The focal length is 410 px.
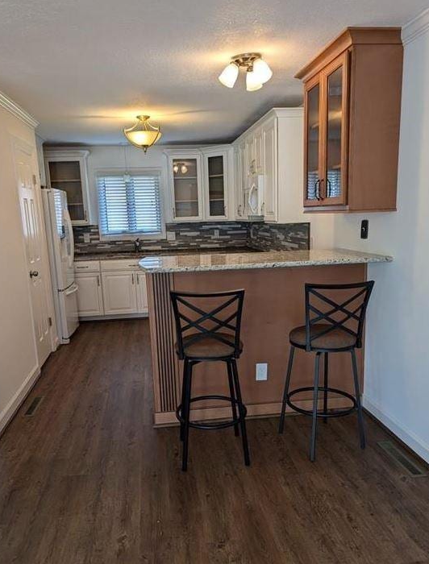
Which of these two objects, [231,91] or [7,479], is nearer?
[7,479]

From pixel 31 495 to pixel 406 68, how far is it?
3051 millimetres

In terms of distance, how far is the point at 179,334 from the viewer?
89.9 inches

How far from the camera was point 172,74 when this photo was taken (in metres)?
2.82

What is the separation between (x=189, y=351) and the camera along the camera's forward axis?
226cm

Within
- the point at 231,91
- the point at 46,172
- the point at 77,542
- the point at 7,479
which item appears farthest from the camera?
the point at 46,172

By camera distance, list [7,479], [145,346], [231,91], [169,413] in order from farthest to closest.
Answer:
1. [145,346]
2. [231,91]
3. [169,413]
4. [7,479]

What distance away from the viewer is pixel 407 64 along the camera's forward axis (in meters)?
2.29

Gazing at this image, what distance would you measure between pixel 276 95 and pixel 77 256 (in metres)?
3.35

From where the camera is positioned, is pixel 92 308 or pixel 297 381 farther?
pixel 92 308

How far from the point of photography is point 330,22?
7.09 feet

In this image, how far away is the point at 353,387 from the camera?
2.94m

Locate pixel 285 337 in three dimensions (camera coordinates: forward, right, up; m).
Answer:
(2.81, 0.49, -0.39)

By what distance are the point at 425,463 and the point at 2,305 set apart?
112 inches

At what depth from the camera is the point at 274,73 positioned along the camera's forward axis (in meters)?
2.93

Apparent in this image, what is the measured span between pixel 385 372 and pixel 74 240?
4484 millimetres

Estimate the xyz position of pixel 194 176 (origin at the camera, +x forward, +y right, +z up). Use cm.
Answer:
(560, -27, 145)

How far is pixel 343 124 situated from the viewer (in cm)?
243

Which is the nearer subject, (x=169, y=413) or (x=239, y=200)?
(x=169, y=413)

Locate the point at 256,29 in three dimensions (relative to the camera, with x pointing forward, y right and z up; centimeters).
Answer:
(219, 22, 133)

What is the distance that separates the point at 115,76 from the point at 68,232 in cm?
230

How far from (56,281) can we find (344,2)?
364 centimetres

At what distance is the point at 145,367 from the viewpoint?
12.6 ft
